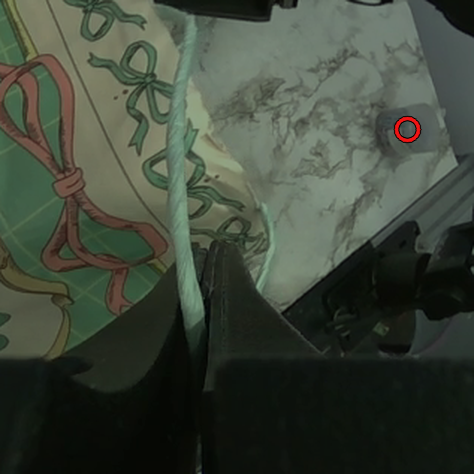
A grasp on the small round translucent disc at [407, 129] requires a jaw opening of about 79 mm.
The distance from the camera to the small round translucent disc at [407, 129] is 683 mm.
